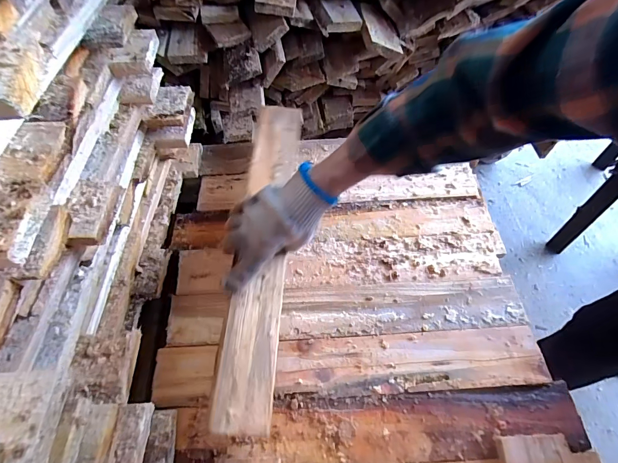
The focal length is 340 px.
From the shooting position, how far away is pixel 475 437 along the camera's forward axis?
39.4cm

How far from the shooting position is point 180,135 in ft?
1.710

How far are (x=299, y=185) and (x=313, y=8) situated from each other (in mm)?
472

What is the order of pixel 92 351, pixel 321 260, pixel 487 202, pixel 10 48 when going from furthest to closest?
pixel 487 202 → pixel 321 260 → pixel 92 351 → pixel 10 48

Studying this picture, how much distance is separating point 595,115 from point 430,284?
0.301 m

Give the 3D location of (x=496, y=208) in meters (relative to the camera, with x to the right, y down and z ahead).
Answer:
(0.683, -0.083, 1.231)

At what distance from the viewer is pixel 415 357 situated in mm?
440

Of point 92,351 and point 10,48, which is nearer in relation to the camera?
point 10,48

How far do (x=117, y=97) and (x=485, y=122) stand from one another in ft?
1.472

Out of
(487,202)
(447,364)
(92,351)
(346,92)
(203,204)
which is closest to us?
(92,351)

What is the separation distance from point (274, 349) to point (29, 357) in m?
0.237

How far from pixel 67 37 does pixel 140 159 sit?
0.530 feet

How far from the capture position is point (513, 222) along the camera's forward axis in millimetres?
1198

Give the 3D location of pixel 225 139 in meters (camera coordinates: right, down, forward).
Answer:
(-0.202, -0.222, 0.818)

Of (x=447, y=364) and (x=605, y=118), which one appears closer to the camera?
(x=605, y=118)

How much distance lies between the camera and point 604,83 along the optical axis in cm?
21.9

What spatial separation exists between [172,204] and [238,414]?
33.8 centimetres

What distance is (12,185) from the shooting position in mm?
277

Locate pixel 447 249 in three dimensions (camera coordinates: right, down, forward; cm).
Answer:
(21.0, 2.8, 51.4)

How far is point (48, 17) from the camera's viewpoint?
14.47 inches

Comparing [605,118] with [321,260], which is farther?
[321,260]

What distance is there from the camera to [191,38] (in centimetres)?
68.2

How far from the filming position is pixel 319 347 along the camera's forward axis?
449 millimetres
